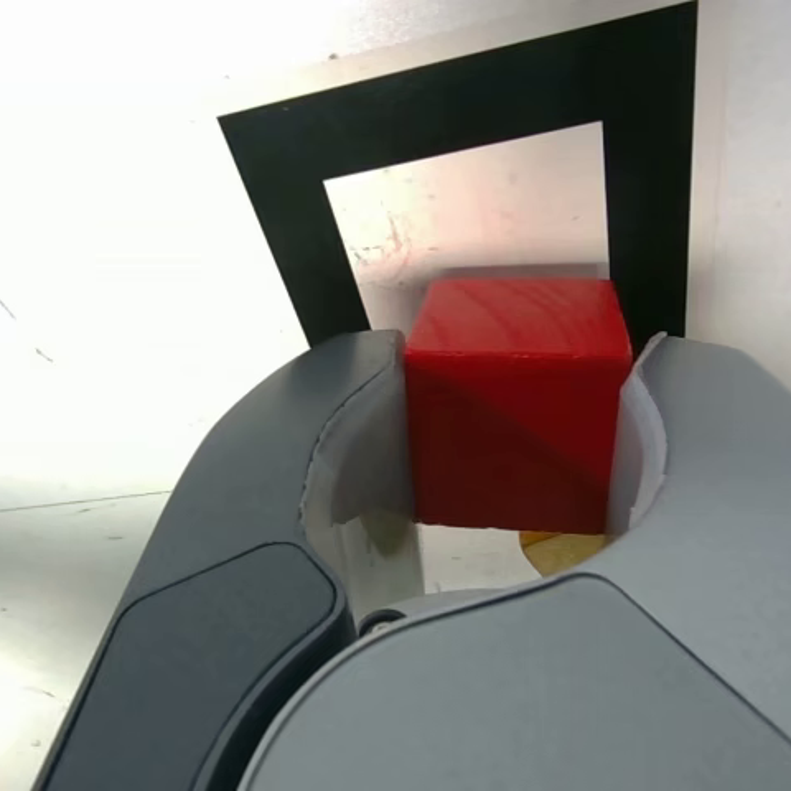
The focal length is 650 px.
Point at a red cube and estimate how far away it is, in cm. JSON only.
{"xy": [516, 361], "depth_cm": 11.2}
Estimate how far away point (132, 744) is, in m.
0.058
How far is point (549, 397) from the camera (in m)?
0.114
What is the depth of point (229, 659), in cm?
6.4
